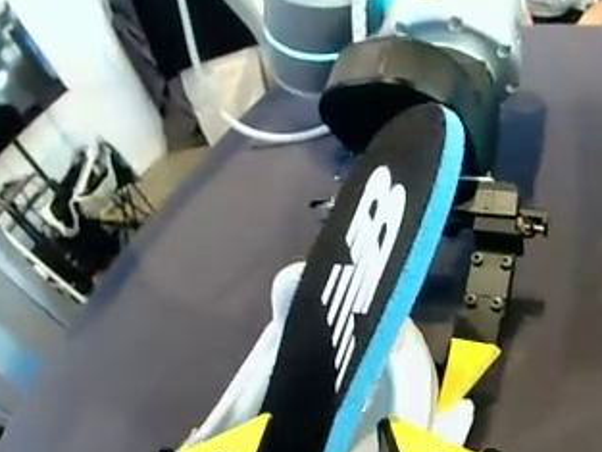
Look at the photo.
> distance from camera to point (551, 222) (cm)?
25.0 centimeters
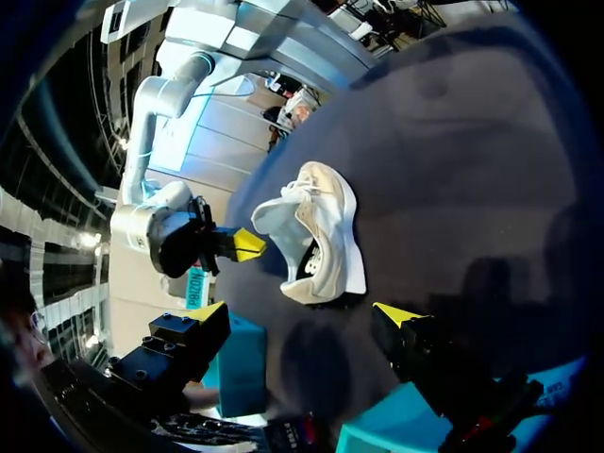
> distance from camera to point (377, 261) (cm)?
28.6 centimeters
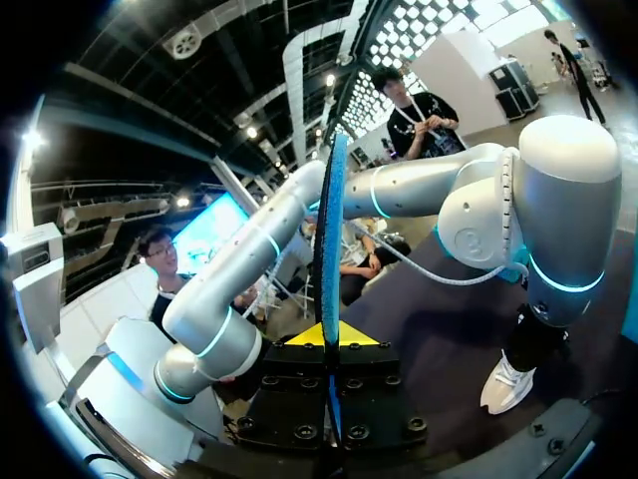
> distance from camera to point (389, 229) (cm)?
359.2 centimeters
